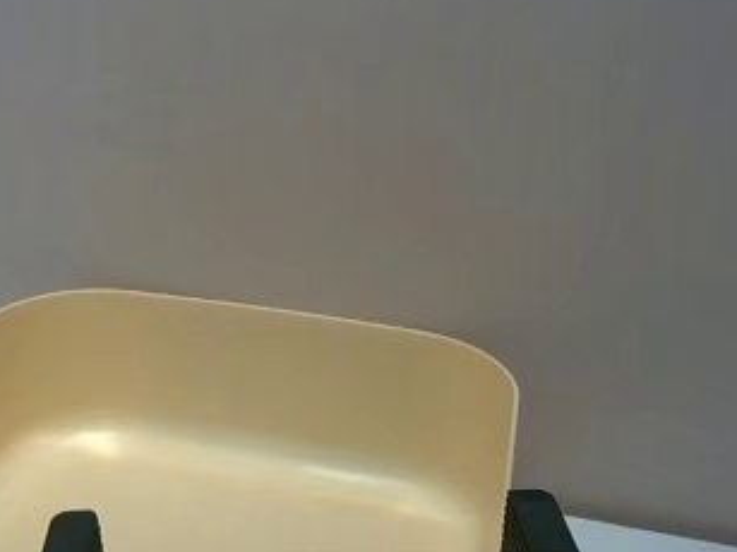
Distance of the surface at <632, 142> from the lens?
38 centimeters

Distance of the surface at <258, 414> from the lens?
46 centimeters

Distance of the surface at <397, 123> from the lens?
39 centimeters

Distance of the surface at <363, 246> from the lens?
42 centimeters

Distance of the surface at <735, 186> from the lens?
37 centimeters

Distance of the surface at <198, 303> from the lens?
45 centimeters

